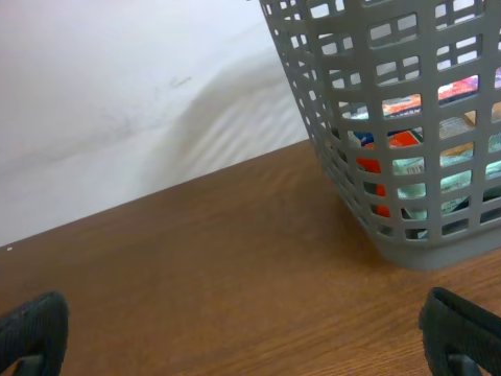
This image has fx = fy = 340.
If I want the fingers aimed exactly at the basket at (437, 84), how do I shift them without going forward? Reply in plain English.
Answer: You'd go 10.7 centimetres right and 4.0 centimetres up.
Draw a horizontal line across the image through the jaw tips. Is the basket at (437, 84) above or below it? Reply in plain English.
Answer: In the image, the basket at (437, 84) is above the jaw tips.
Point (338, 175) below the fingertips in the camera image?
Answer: No.
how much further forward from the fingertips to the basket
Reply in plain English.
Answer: 13.6 centimetres.
